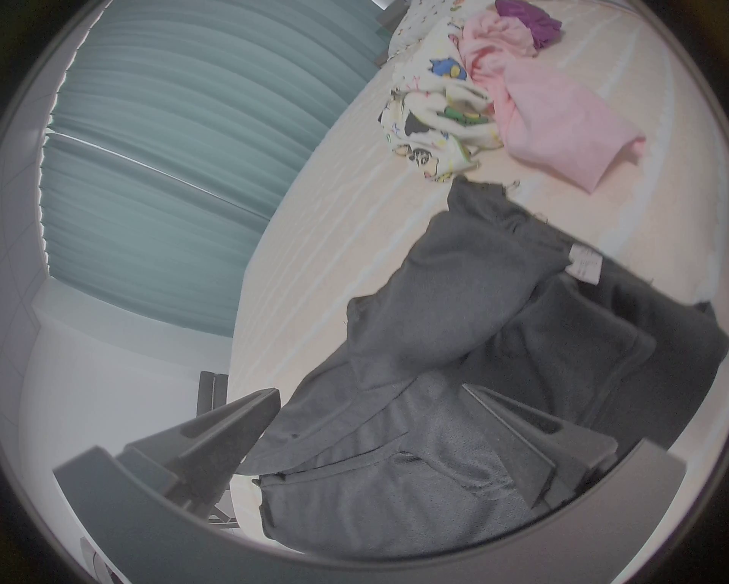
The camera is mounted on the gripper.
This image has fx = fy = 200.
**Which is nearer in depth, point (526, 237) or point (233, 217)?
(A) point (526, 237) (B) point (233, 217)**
A

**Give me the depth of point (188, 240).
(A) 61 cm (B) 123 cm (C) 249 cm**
B

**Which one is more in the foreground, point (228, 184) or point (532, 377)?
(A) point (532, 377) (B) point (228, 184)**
A

